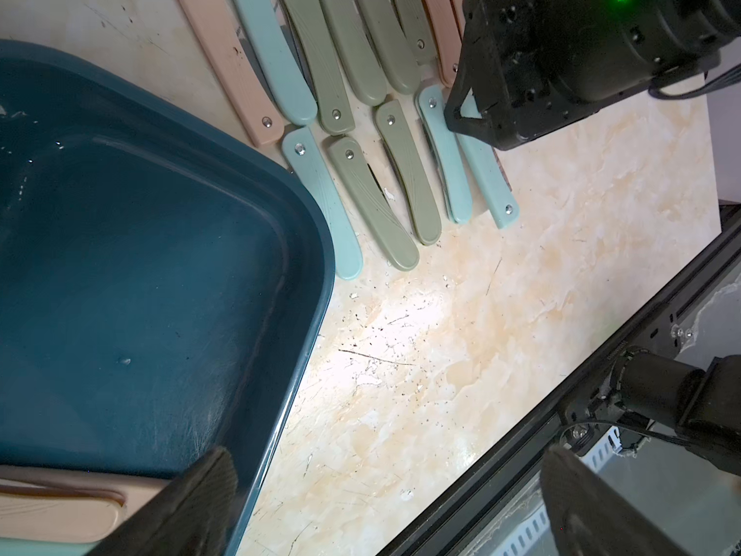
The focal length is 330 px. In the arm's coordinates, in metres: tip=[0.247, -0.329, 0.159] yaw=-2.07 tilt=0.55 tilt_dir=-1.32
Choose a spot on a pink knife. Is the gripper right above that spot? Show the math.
Pink knife: at (11, 504)
Going straight down, the gripper lands at: (296, 343)
Offset right in the picture ≈ -0.139 m
Offset up in the picture ≈ -0.051 m
Picture right, in the arm's axes = (cos(yaw), sin(yaw)) = (cos(-2.07), sin(-2.07)) = (-0.479, -0.878)
Picture up, in the arm's axes = (-sin(yaw), cos(yaw)) = (0.878, -0.479)
Move = offset right * picture right + offset up * picture up = -0.139 * (-0.479, -0.878) + (-0.051) * (0.878, -0.479) = (0.022, 0.146) m
New position = tip + move = (0.247, -0.329) + (0.022, 0.146) = (0.269, -0.183) m
Length of the move = sqrt(0.022^2 + 0.146^2) = 0.148 m
Lined up (within 0.02 m)? 0.148 >= 0.02, so no
